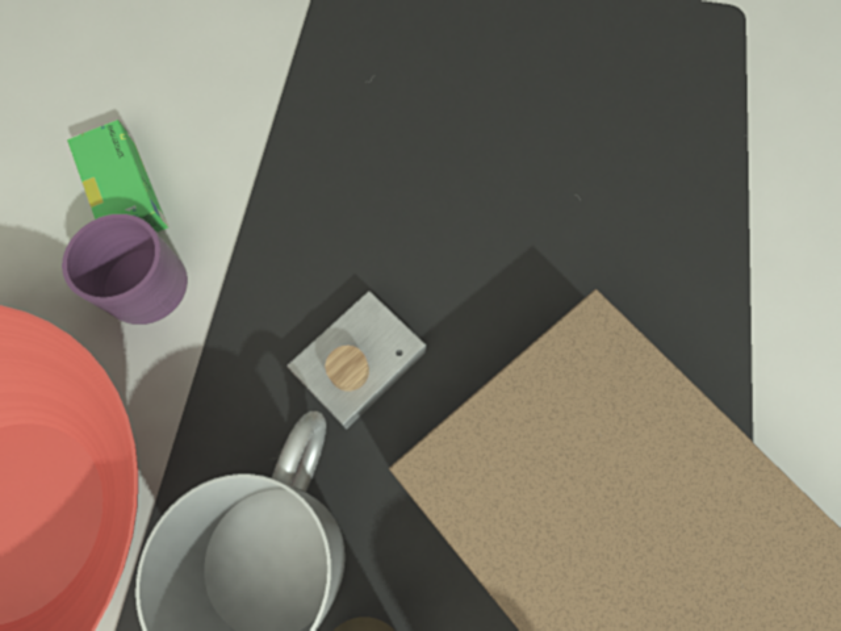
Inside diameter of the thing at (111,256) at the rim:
5.3 centimeters
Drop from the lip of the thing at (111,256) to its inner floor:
4.3 centimeters
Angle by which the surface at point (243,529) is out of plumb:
90 deg
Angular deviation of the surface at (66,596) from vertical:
44 deg
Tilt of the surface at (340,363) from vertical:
90 deg
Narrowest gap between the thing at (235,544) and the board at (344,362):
1.3 centimeters
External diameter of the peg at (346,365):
2.5 centimeters
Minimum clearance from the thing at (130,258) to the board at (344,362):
9.3 centimeters
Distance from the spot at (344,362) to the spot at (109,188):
20.7 centimeters
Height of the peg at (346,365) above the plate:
1.4 centimeters
